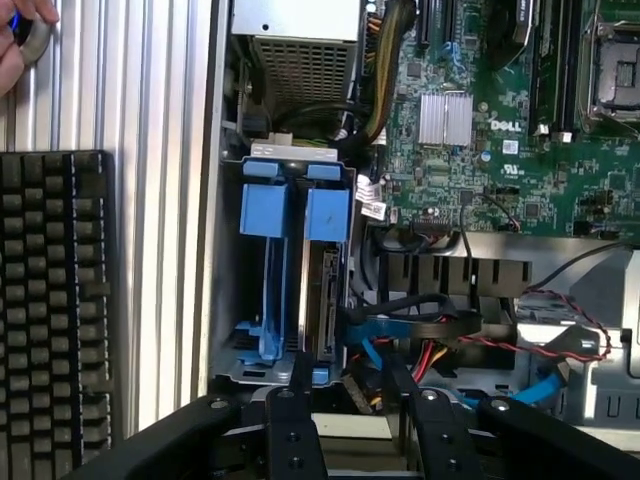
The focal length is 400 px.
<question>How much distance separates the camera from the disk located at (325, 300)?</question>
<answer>I'd say 21cm.</answer>
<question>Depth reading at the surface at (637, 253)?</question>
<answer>About 26cm from the camera.</answer>
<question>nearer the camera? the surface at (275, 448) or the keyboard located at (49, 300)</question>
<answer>That's the surface at (275, 448).</answer>
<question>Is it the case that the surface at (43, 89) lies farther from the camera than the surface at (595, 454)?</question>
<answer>Yes</answer>
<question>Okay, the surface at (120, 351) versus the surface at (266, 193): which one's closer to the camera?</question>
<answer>The nearer one is the surface at (266, 193).</answer>
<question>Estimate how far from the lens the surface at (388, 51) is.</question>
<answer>I'd estimate 26cm.</answer>
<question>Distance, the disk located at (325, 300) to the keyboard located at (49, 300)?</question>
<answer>It comes to 26cm.</answer>
